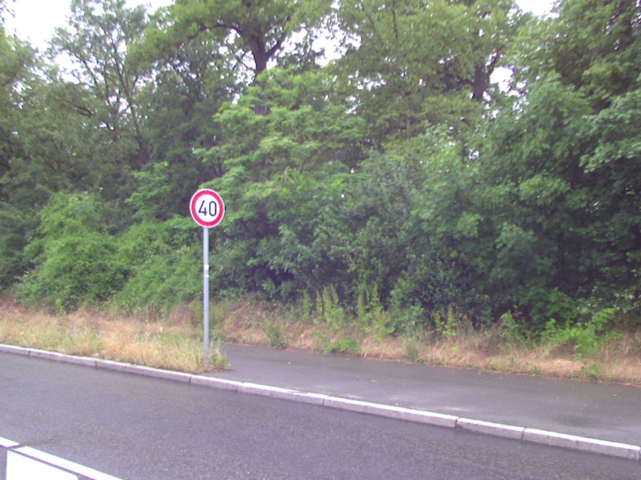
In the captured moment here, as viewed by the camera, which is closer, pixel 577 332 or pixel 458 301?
pixel 577 332

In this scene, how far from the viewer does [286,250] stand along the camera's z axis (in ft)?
46.3

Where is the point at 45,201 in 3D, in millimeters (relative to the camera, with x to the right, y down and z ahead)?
(-13473, -1818, 27515)

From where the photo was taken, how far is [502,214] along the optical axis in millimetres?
11754

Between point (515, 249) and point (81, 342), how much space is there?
8.59 meters

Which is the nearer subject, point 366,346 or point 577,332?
point 577,332

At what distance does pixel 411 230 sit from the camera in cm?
1284

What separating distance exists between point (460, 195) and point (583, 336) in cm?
356

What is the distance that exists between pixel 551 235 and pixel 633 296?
180 centimetres

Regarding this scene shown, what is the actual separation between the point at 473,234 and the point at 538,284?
1747 mm

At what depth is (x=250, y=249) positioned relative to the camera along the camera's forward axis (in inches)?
612

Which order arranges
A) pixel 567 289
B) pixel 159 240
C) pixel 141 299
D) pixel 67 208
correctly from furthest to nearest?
pixel 67 208
pixel 159 240
pixel 141 299
pixel 567 289

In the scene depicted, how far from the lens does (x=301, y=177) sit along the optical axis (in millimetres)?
16870

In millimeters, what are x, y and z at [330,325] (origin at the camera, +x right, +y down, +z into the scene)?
(199, 1904, 13153)

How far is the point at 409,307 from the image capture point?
1301 centimetres

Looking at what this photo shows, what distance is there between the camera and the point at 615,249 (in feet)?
38.2

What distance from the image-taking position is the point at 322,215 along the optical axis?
14.5 meters

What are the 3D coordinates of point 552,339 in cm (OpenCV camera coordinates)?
(420, 177, 1091)

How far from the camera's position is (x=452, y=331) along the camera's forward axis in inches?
435

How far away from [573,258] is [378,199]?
16.3 ft

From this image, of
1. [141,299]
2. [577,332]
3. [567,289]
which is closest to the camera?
[577,332]

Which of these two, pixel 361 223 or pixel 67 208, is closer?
pixel 361 223

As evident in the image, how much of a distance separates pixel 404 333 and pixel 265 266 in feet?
15.7
